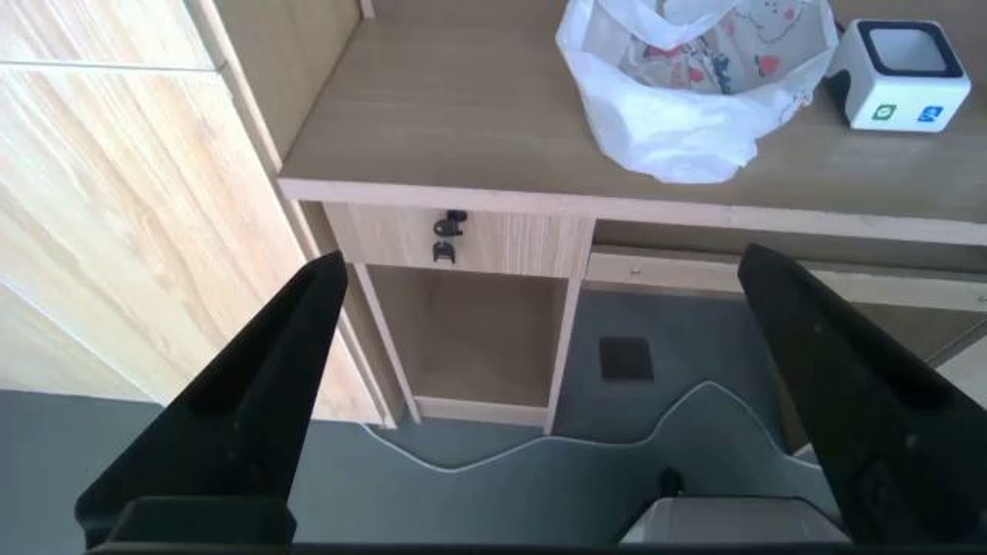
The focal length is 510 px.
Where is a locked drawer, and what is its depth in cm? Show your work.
Location: (389, 236)
Edge pixels: (335, 233), (587, 248)
Size in pixels = sqrt((587 - 335)^2 + (248 - 233)^2) = 252 px
True size: about 28.5 cm
Distance = focal length * true size / size in pixels = 510 * 28.5 / 252 = 57.7 cm
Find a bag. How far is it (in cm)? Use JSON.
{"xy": [697, 70], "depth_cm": 61.6}
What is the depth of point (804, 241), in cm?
57.0
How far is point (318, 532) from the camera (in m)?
0.952
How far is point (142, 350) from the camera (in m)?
0.808
